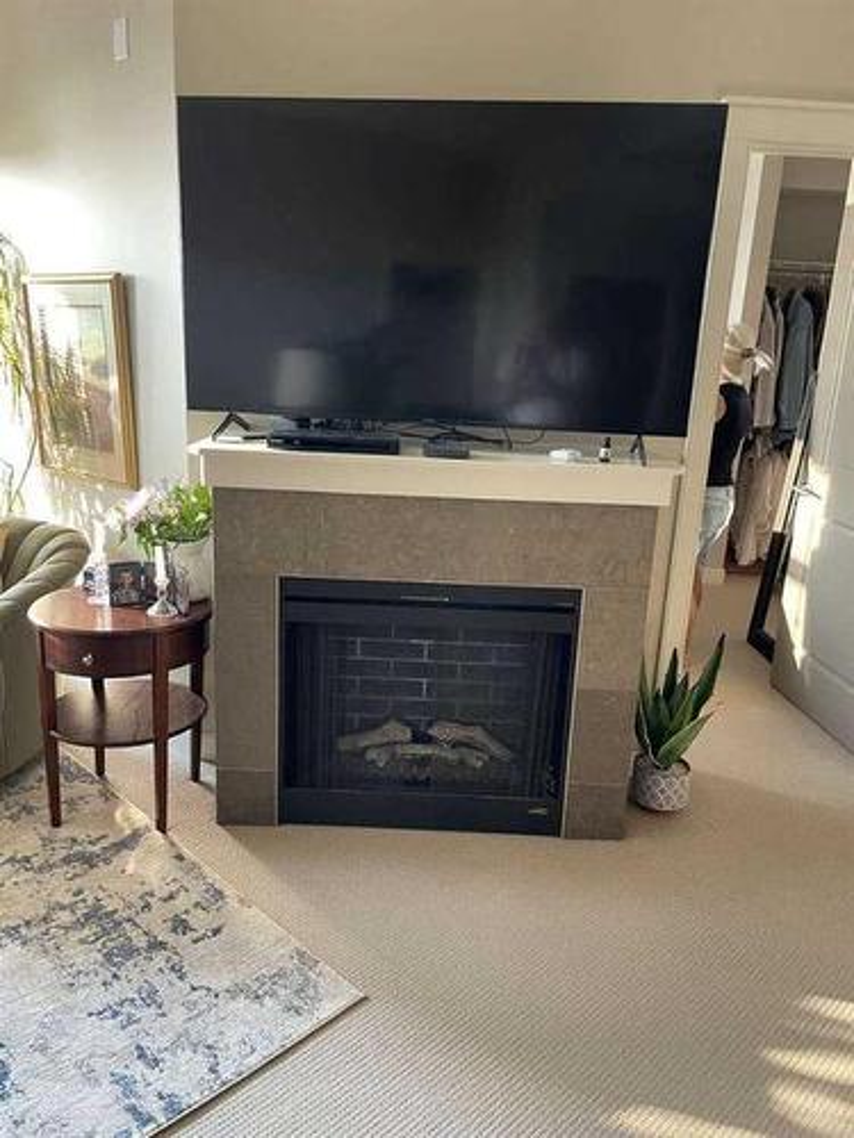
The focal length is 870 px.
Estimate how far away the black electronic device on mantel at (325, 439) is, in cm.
242.4
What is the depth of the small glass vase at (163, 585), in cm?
253.7
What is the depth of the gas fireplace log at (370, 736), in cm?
269.5
